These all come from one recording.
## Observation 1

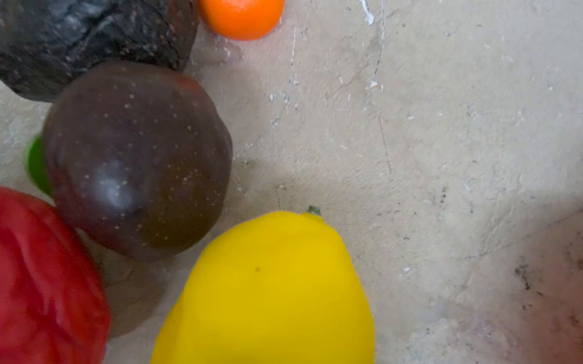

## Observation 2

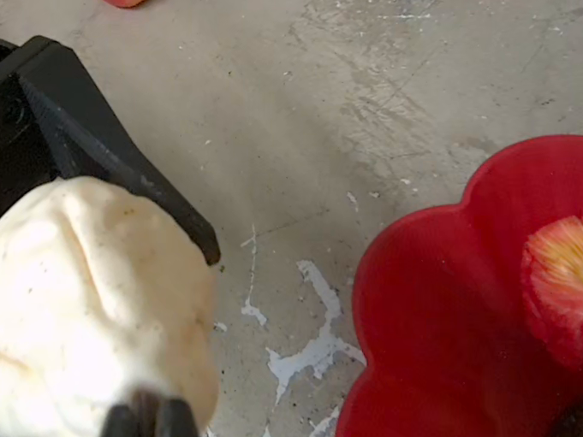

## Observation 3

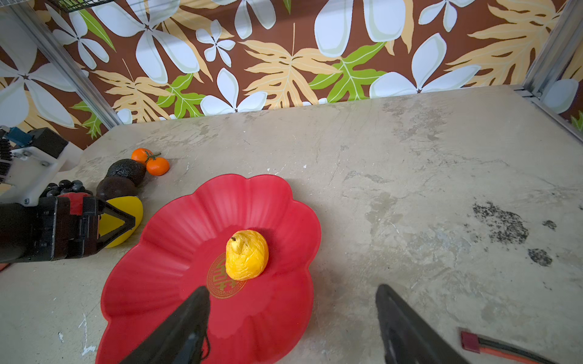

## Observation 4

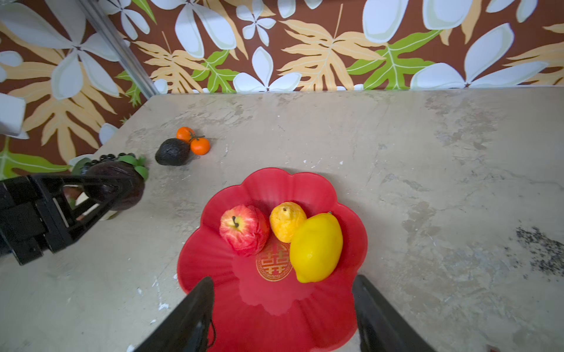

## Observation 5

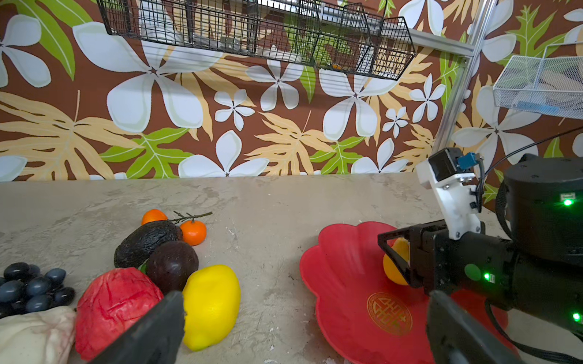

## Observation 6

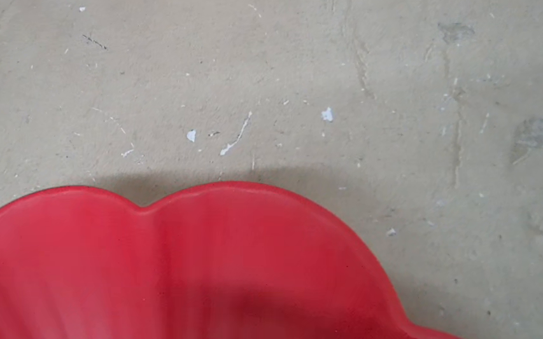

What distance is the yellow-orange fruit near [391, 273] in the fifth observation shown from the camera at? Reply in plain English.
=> Relative to the camera, the yellow-orange fruit near [391, 273] in the fifth observation shown sits at a depth of 33.8 cm.
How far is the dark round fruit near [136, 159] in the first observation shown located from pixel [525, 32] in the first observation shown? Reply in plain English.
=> A straight line from the dark round fruit near [136, 159] in the first observation shown to pixel [525, 32] in the first observation shown would be 19.1 cm long.
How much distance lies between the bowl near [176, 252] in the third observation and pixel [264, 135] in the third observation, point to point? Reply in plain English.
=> The straight-line distance between the bowl near [176, 252] in the third observation and pixel [264, 135] in the third observation is 29.3 cm.
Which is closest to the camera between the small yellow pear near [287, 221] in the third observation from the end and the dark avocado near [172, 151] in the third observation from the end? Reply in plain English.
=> The nearer to the camera, of the small yellow pear near [287, 221] in the third observation from the end and the dark avocado near [172, 151] in the third observation from the end, is the small yellow pear.
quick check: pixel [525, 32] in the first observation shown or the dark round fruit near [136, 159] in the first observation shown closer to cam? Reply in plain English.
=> Looking at pixel [525, 32] in the first observation shown and the dark round fruit near [136, 159] in the first observation shown, what sits nearer the lens is the dark round fruit near [136, 159] in the first observation shown.
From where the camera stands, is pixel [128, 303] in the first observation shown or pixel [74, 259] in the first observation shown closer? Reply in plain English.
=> In the comparison between pixel [128, 303] in the first observation shown and pixel [74, 259] in the first observation shown, the closer to the camera is pixel [74, 259] in the first observation shown.
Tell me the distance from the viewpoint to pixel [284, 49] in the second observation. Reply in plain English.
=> From the look of it, pixel [284, 49] in the second observation is 43.9 cm from the camera.
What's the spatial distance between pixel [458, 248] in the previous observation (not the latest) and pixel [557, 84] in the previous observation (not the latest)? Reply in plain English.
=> From pixel [458, 248] in the previous observation (not the latest) to pixel [557, 84] in the previous observation (not the latest) it is 62.2 cm.
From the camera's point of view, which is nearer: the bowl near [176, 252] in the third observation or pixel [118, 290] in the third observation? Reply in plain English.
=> From the camera's viewpoint, the closer of the bowl near [176, 252] in the third observation and pixel [118, 290] in the third observation is pixel [118, 290] in the third observation.
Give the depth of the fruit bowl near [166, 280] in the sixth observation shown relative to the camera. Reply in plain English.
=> The fruit bowl near [166, 280] in the sixth observation shown appears at a camera distance of 15.5 cm.
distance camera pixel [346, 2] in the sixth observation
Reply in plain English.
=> The camera's distance to pixel [346, 2] in the sixth observation comes out to 28.2 cm.
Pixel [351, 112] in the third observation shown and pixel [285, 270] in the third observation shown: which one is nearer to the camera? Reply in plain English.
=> Measured from the camera, the closer of pixel [351, 112] in the third observation shown and pixel [285, 270] in the third observation shown is pixel [285, 270] in the third observation shown.
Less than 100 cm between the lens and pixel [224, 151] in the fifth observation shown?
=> Yes
